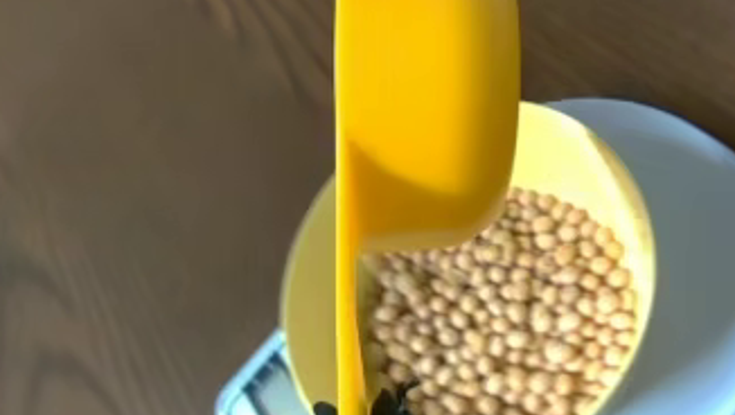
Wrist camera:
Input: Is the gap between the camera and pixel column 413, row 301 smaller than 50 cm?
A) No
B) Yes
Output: B) Yes
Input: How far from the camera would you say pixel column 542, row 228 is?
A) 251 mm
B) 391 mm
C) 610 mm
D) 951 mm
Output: A) 251 mm
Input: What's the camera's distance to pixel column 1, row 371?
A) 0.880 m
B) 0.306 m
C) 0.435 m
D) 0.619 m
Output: C) 0.435 m
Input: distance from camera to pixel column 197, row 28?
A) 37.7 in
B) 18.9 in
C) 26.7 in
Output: B) 18.9 in
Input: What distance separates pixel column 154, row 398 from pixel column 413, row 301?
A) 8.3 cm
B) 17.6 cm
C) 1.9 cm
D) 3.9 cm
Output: B) 17.6 cm
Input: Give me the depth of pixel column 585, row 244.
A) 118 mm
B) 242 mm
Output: B) 242 mm
